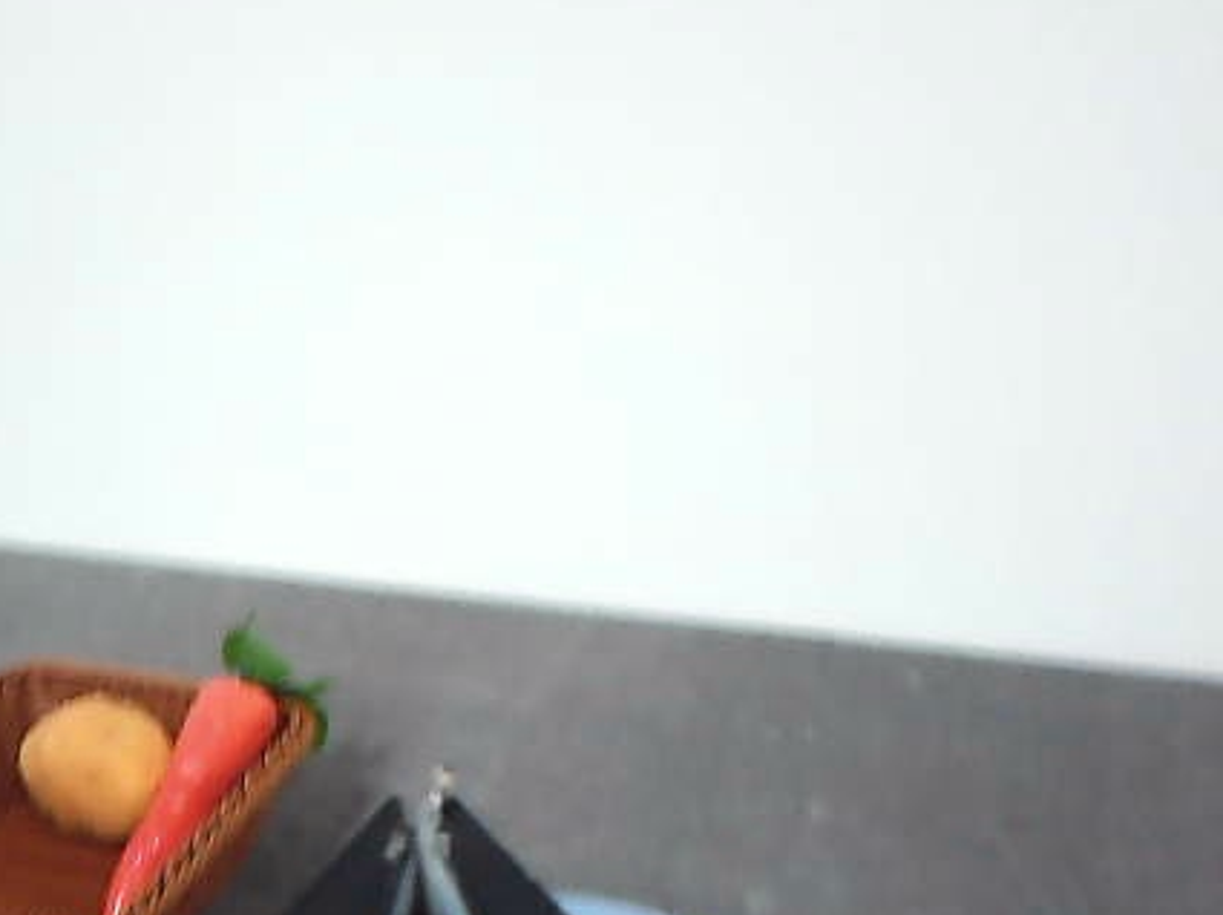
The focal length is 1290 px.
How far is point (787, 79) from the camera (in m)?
0.672
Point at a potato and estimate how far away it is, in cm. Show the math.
Location: (93, 758)
Opposite edges: (61, 827), (118, 701)
Apparent span = √((118 − 61)² + (827 − 701)²) = 138 px
Real span ≈ 6.4 cm
Distance from the camera = focal length × real span ÷ apparent span = 1290 × 6.4 ÷ 138 = 59.8 cm
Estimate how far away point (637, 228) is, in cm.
73.0
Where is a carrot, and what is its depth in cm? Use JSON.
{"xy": [228, 729], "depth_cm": 59.3}
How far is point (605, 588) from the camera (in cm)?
83.5
